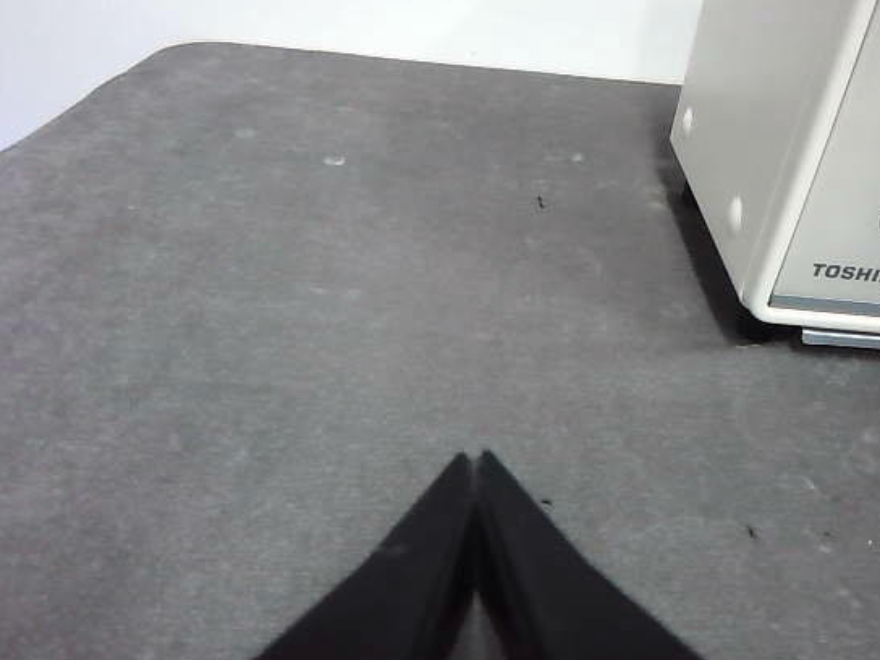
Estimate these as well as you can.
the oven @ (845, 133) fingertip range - 0.23 metres
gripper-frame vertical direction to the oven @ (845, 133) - up
